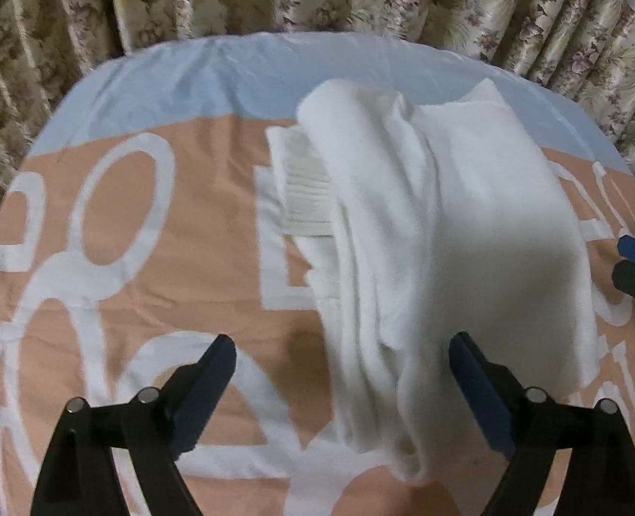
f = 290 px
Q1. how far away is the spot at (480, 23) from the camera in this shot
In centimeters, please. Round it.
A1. That's 42 centimeters.

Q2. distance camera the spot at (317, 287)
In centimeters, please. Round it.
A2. It's about 16 centimeters away.

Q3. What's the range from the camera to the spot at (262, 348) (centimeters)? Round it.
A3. The spot at (262, 348) sits about 15 centimeters away.

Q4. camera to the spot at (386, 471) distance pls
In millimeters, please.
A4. Roughly 119 millimeters.

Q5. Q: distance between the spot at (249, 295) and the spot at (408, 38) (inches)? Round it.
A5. Close to 24 inches.

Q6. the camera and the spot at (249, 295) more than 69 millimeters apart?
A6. yes

